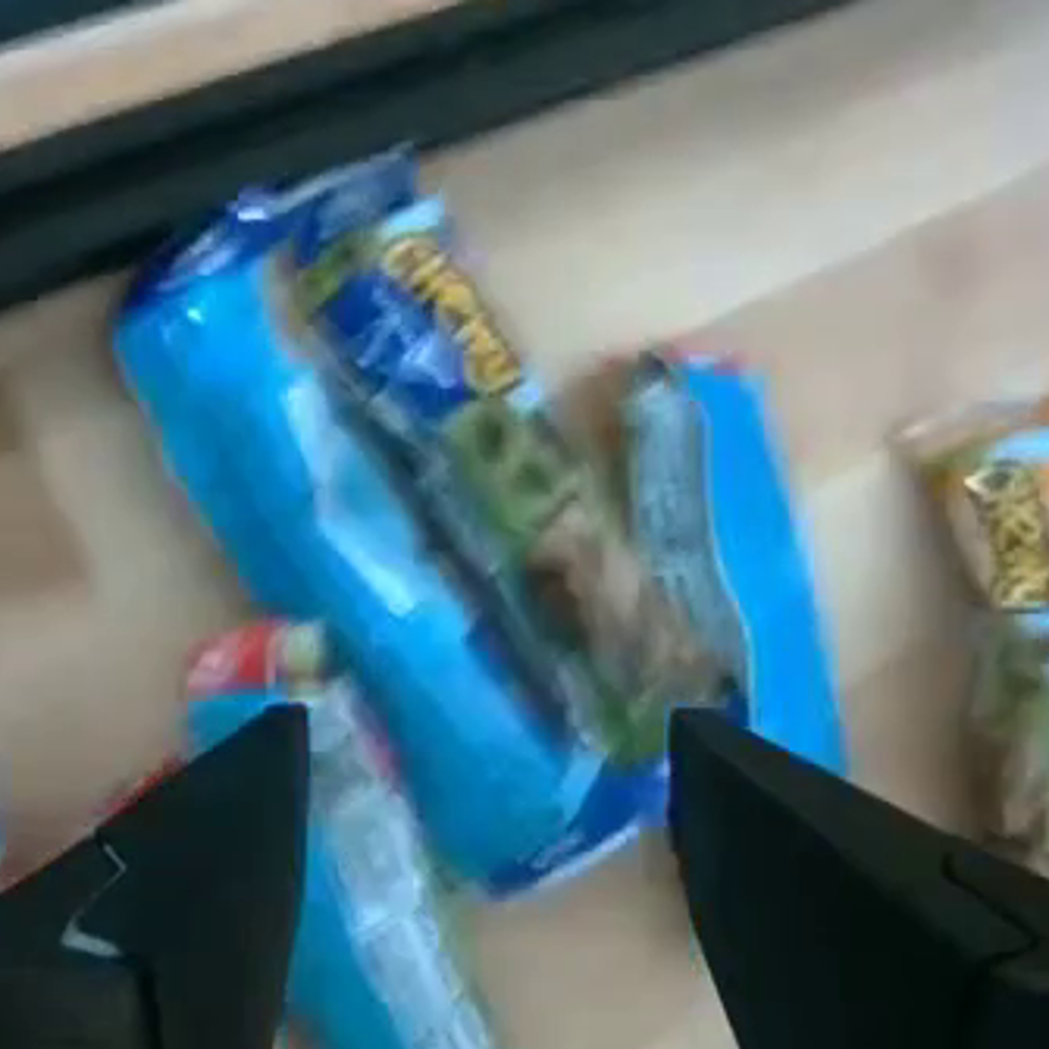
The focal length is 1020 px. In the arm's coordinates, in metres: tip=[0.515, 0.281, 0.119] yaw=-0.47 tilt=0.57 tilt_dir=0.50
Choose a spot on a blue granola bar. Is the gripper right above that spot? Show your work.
Blue granola bar: at (389, 565)
Going straight down, the gripper lands at: (339, 730)
Offset right in the picture ≈ 0.010 m
Offset up in the picture ≈ 0.027 m
Picture right, in the arm's axes = (cos(yaw), sin(yaw)) = (cos(-0.47), sin(-0.47)) = (0.892, -0.453)
Picture up, in the arm's axes = (-sin(yaw), cos(yaw)) = (0.453, 0.892)
Move = offset right × picture right + offset up × picture up = 0.010 × (0.892, -0.453) + 0.027 × (0.453, 0.892) = (0.021, 0.020) m
Goal = tip + move = (0.515, 0.281) + (0.021, 0.020) = (0.536, 0.301) m
Distance to move = √(0.021² + 0.020²) = 0.029 m
Lined up (within 0.02 m)? 0.029 ≥ 0.02, so no
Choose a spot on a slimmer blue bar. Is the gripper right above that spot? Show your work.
Slimmer blue bar: at (749, 583)
Going straight down, the gripper lands at: (339, 730)
Offset right in the picture ≈ 0.083 m
Offset up in the picture ≈ 0.026 m
Picture right, in the arm's axes = (cos(yaw), sin(yaw)) = (cos(-0.47), sin(-0.47)) = (0.892, -0.453)
Picture up, in the arm's axes = (-sin(yaw), cos(yaw)) = (0.453, 0.892)
Move = offset right × picture right + offset up × picture up = 0.083 × (0.892, -0.453) + 0.026 × (0.453, 0.892) = (0.086, -0.014) m
Goal = tip + move = (0.515, 0.281) + (0.086, -0.014) = (0.601, 0.267) m
Distance to move = √(0.086² + (-0.014)²) = 0.087 m
Lined up (within 0.02 m)? 0.087 ≥ 0.02, so no
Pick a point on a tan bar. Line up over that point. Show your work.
Tan bar: at (1031, 596)
Going straight down, the gripper lands at: (339, 730)
Offset right in the picture ≈ 0.153 m
Offset up in the picture ≈ 0.026 m
Picture right, in the arm's axes = (cos(yaw), sin(yaw)) = (cos(-0.47), sin(-0.47)) = (0.892, -0.453)
Picture up, in the arm's axes = (-sin(yaw), cos(yaw)) = (0.453, 0.892)
Move = offset right × picture right + offset up × picture up = 0.153 × (0.892, -0.453) + 0.026 × (0.453, 0.892) = (0.148, -0.046) m
Goal = tip + move = (0.515, 0.281) + (0.148, -0.046) = (0.663, 0.235) m
Distance to move = √(0.148² + (-0.046)²) = 0.155 m
Lined up to begin with (within 0.02 m)? 0.155 ≥ 0.02, so no
